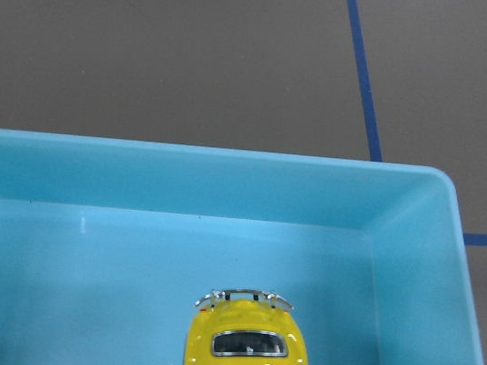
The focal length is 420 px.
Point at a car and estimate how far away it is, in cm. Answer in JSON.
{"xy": [229, 328], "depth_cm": 15.2}
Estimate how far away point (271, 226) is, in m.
0.330
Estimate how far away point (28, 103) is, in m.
0.366
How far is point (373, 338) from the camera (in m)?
0.301
